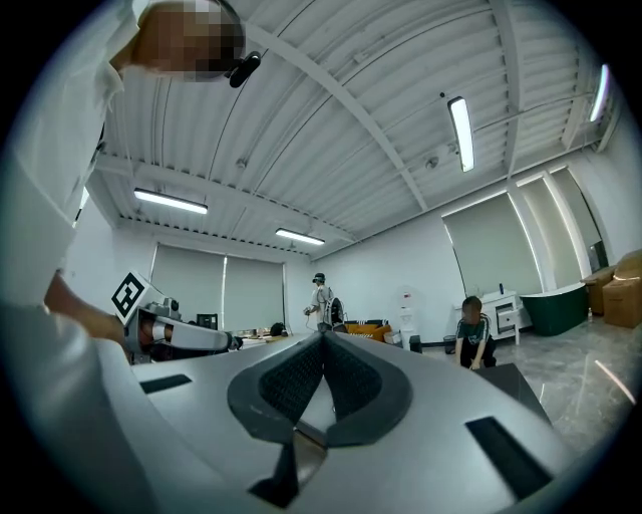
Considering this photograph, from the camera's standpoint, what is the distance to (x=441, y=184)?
7.338 ft

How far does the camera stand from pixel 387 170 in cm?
201.5

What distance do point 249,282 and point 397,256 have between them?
155.33 inches

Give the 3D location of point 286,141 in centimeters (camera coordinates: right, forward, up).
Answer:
(-43.9, 148.3, 136.6)

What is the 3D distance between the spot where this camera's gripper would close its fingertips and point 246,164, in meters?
2.313

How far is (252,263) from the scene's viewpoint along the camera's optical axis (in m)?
4.165

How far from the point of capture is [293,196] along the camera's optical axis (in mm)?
2462

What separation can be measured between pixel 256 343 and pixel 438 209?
5245 millimetres

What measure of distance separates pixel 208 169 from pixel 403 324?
4.206 metres

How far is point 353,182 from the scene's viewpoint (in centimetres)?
225.2

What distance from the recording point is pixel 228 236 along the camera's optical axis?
3.536m

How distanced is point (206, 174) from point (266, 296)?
135.50 inches

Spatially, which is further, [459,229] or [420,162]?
[459,229]

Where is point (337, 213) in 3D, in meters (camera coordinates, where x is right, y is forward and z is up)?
(0.285, 3.079, 0.929)

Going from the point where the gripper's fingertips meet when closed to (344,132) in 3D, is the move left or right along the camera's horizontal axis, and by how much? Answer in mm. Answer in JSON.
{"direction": "right", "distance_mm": 245}

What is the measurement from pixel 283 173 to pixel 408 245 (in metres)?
2.907

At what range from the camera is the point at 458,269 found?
231.5 centimetres

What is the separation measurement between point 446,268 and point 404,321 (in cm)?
134.0

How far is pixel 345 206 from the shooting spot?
9.401ft

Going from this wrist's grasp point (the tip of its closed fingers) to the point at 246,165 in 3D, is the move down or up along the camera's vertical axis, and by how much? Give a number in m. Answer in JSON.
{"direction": "up", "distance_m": 1.300}

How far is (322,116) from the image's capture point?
1256mm

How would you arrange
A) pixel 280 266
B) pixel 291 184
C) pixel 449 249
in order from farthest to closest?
pixel 280 266
pixel 449 249
pixel 291 184

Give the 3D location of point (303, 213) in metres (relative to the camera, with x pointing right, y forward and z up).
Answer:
(-0.415, 2.971, 0.899)

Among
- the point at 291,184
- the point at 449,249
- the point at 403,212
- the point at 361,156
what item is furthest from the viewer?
the point at 403,212

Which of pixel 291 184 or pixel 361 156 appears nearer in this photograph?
pixel 361 156

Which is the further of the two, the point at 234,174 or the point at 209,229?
the point at 209,229

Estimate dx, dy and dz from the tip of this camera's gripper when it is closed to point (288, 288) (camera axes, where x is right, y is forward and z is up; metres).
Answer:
(-1.100, 4.476, -0.912)
